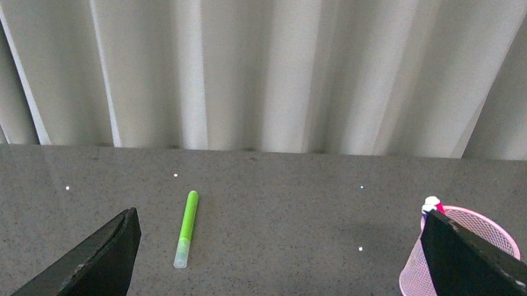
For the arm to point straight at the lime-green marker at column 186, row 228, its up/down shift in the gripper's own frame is 25.9 centimetres down.
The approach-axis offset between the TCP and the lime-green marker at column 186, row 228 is 27.9 centimetres.
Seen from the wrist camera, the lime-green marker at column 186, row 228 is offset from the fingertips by 8.8 centimetres left.
